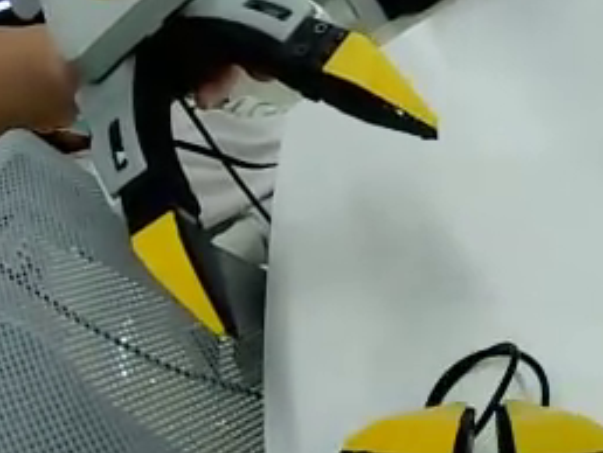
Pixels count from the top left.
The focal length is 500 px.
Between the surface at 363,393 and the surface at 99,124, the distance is 15 cm.
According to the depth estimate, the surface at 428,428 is 9 cm from the camera.
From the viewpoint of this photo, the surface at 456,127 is 27 cm away.
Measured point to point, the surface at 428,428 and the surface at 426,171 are 19 cm apart.
